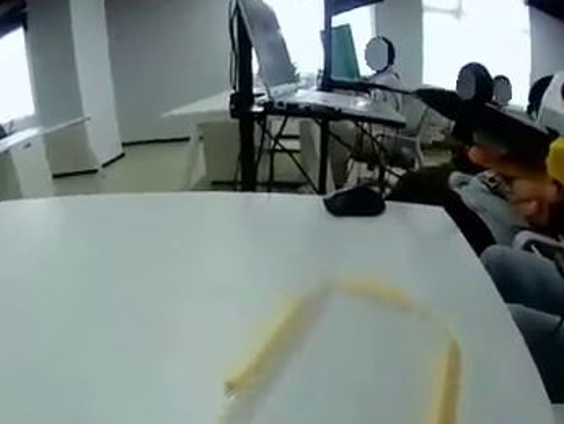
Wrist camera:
Question: I need the actual distance from the point at (212, 54) to the point at (351, 320), not the on-screen one.
(A) 4.67 m
(B) 2.15 m
Answer: A

Question: How much more distant than the point at (168, 235) is the point at (445, 25)?
(A) 7.42 m
(B) 3.41 m
Answer: B

Question: Is the point at (351, 320) more than 0.16 m from where the picture was taken?
(A) Yes
(B) No
Answer: A

Question: Is the point at (158, 114) farther from the camera than the point at (17, 189), or is it the other way around?
(A) the point at (158, 114)
(B) the point at (17, 189)
Answer: A

Question: Work out how far the point at (144, 170) is from the camera's viewpoint.
(A) 2.12 m
(B) 1.28 m
(C) 3.52 m
Answer: C

Question: How far off is the point at (212, 54) from whoever took this picture?
(A) 2.09 m
(B) 4.27 m
Answer: B

